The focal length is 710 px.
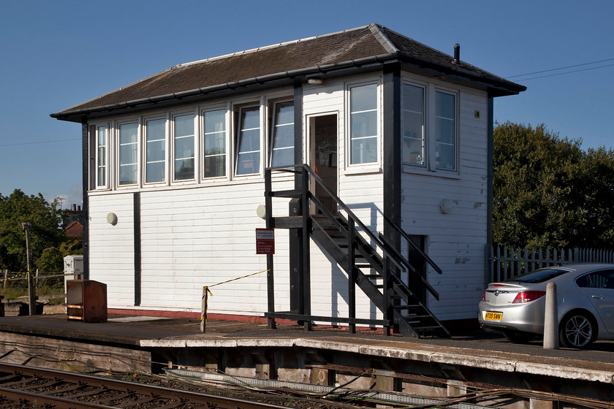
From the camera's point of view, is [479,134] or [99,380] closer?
[99,380]

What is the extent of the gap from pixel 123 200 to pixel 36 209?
39489mm

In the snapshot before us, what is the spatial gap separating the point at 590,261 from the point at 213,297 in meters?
9.19

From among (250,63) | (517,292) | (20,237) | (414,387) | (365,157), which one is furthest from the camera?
(20,237)

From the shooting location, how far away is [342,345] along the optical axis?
393 inches

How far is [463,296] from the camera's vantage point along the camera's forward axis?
50.1 feet

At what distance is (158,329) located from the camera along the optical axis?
13.9 meters

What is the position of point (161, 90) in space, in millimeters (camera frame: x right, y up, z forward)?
(-3714, 2914, 18031)

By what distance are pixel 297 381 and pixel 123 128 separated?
10476 mm

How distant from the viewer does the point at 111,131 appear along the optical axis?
19188 millimetres

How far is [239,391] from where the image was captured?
408 inches

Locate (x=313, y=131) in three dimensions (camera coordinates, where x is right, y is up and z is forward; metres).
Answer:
(0.13, 1.59, 15.37)

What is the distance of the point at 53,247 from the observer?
168 ft

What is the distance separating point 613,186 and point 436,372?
25210 millimetres

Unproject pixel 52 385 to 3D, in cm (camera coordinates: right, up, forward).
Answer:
(-407, -290, 1130)

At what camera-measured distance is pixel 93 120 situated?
771 inches

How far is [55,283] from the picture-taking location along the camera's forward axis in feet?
122

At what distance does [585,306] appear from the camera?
11445 mm

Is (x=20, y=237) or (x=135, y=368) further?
(x=20, y=237)

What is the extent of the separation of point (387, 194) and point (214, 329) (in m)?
4.42

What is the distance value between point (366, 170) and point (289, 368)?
479cm

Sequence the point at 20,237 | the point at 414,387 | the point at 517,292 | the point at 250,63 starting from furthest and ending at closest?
the point at 20,237 → the point at 250,63 → the point at 517,292 → the point at 414,387
